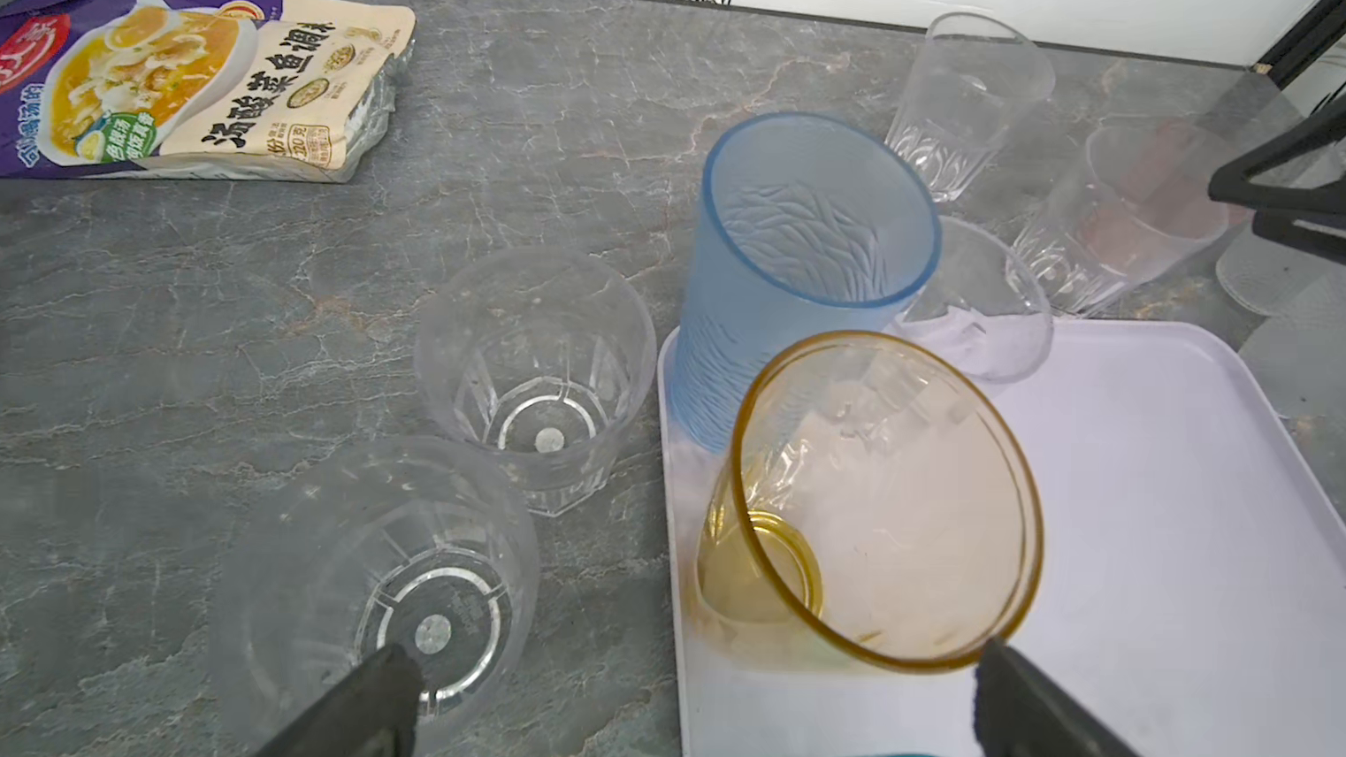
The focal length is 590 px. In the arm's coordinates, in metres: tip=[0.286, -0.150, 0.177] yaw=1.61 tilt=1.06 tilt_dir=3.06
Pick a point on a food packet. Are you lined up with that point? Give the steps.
Food packet: at (133, 73)
Spot straight below the gripper: (609, 711)
Gap right in the image ≈ -0.285 m
Gap up in the image ≈ 0.281 m
Image right, in the arm's axes = (cos(yaw), sin(yaw)) = (cos(1.61), sin(1.61)) = (-0.039, 0.999)
Image up, in the arm's axes = (-sin(yaw), cos(yaw)) = (-0.999, -0.039)
Move = gap right · image right + gap up · image up = -0.285 · (-0.039, 0.999) + 0.281 · (-0.999, -0.039) = (-0.270, -0.296) m
Target = tip + move = (0.286, -0.150) + (-0.270, -0.296) = (0.016, -0.446) m
Distance to move = √((-0.270)² + (-0.296)²) = 0.401 m
Lined up (within 0.02 m)? 0.401 ≥ 0.02, so no
